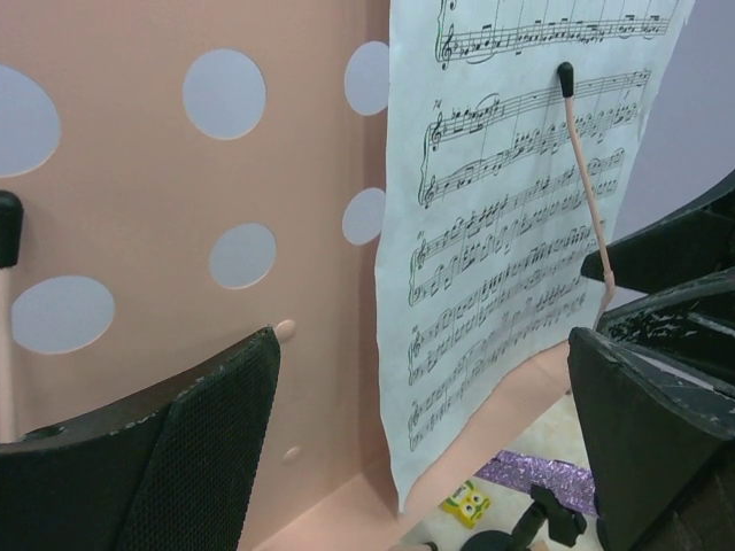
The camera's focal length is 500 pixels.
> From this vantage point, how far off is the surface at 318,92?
127 millimeters
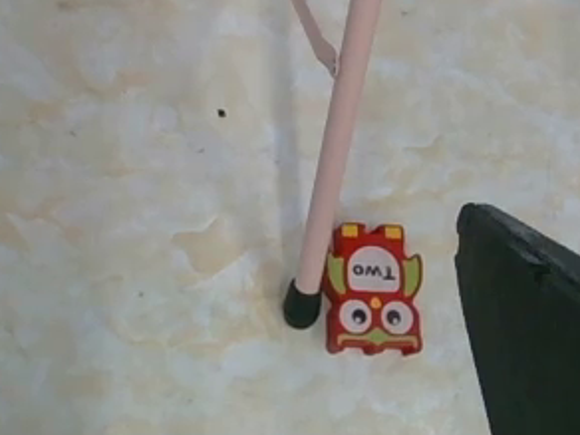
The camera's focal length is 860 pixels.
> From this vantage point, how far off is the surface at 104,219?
472 millimeters
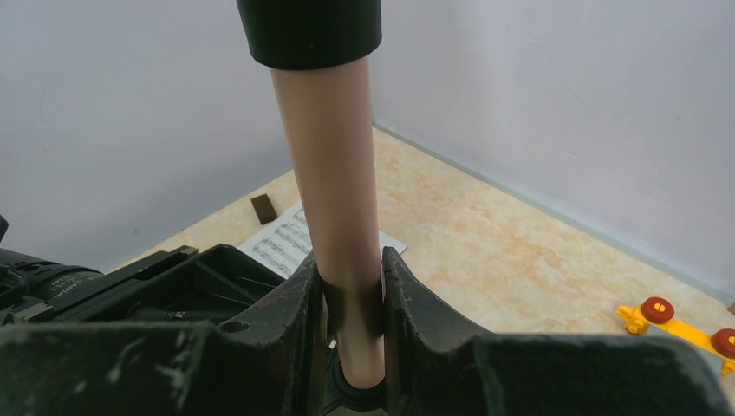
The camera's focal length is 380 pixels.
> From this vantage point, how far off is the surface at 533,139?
594 millimeters
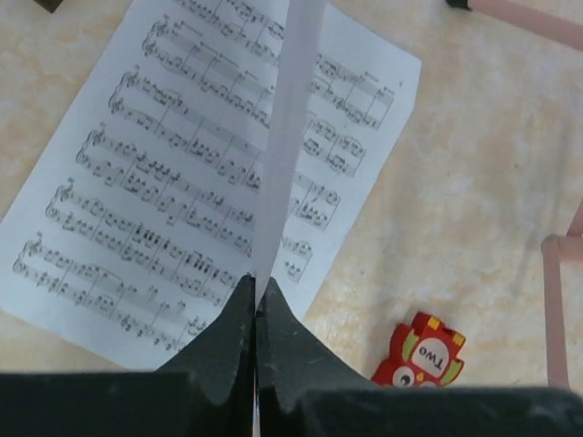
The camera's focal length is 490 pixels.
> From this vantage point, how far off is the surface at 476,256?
403 millimeters
